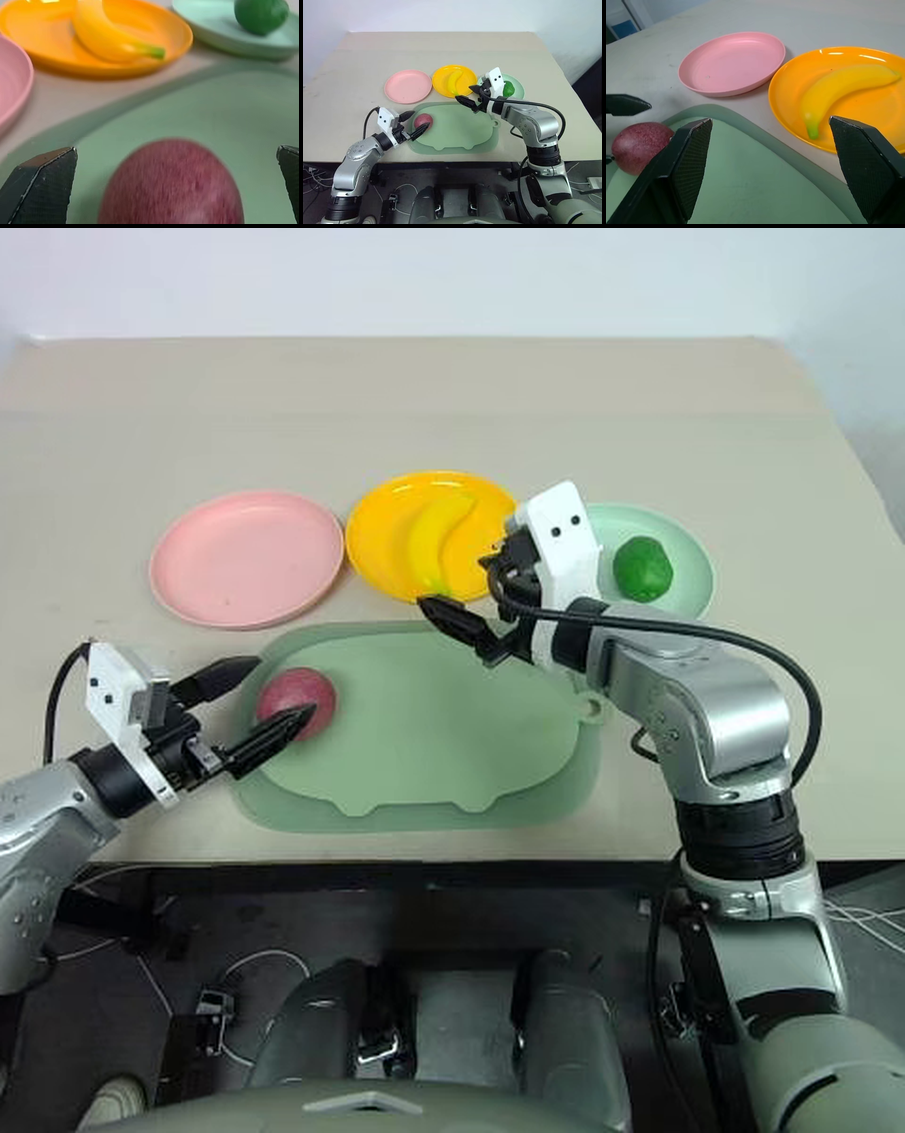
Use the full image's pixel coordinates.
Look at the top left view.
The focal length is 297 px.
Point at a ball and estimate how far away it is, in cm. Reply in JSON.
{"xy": [171, 220], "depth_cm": 9.2}
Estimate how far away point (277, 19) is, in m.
0.364
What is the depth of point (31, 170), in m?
0.075
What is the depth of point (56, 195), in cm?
8.7
